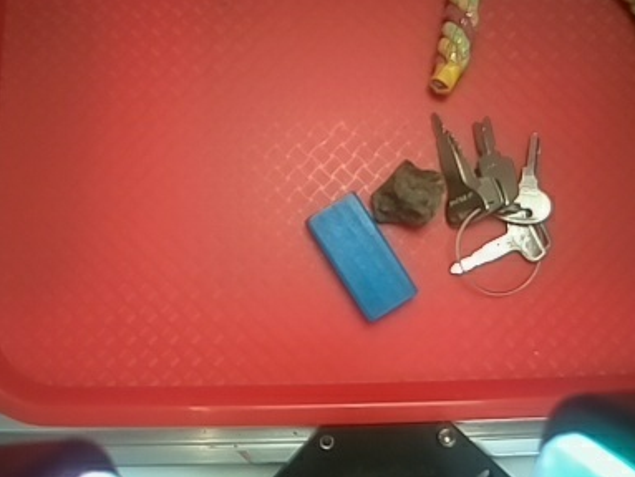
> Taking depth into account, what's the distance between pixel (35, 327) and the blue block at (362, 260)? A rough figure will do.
They're about 175 mm apart.
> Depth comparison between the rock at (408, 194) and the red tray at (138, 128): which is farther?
The red tray, by depth.
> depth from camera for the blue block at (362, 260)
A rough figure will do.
The blue block at (362, 260) sits about 273 mm away.
